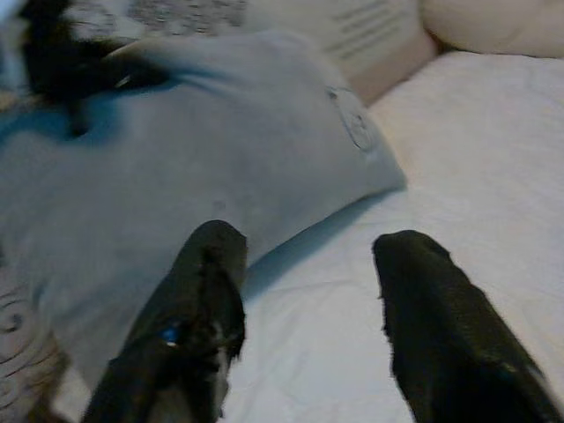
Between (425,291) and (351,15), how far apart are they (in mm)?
740

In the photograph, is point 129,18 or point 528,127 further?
point 528,127

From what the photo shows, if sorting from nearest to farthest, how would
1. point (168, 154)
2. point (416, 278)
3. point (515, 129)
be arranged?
point (416, 278) < point (168, 154) < point (515, 129)

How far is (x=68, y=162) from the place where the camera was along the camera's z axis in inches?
11.05

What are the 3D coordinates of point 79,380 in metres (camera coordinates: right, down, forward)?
(-0.170, 0.144, 0.298)

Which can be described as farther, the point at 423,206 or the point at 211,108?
the point at 423,206

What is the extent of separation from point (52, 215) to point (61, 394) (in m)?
0.152

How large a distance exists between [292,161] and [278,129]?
0.037m

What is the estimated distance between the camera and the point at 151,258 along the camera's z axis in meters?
0.298

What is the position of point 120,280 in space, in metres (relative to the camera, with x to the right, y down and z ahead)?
(-0.132, 0.059, 0.290)

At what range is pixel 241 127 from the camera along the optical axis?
0.351 metres

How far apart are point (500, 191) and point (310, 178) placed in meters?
0.230

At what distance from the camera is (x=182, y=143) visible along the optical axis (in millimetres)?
321

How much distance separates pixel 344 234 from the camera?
0.388 m

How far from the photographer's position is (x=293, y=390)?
0.850 feet

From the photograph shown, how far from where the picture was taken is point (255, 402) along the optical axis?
25.7 cm

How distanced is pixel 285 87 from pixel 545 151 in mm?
369

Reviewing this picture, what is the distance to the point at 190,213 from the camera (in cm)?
31.9

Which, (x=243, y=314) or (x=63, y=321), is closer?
(x=243, y=314)

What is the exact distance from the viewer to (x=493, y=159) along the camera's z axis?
1.582 feet

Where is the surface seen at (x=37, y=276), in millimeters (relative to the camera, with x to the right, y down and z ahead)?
(-191, 53, 278)

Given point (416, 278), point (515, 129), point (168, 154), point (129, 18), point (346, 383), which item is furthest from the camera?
point (515, 129)

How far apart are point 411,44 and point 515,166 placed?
0.570 m
